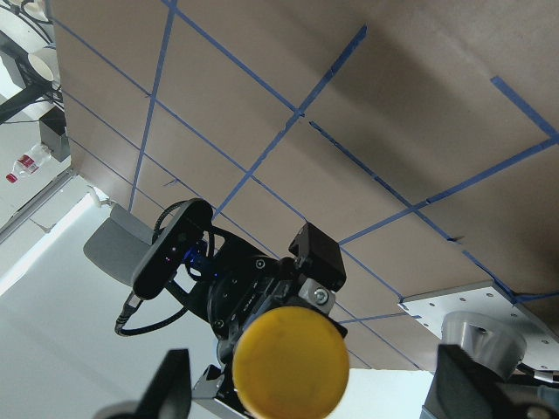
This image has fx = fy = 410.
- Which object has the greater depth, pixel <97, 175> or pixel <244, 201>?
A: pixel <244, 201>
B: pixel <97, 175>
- B: pixel <97, 175>
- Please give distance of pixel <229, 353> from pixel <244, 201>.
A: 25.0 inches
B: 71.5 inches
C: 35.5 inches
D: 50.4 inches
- A: 25.0 inches
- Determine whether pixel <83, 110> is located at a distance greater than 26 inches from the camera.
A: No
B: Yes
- B: Yes
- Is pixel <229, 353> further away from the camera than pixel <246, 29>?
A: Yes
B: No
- B: No
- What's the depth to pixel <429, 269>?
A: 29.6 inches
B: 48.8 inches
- A: 29.6 inches
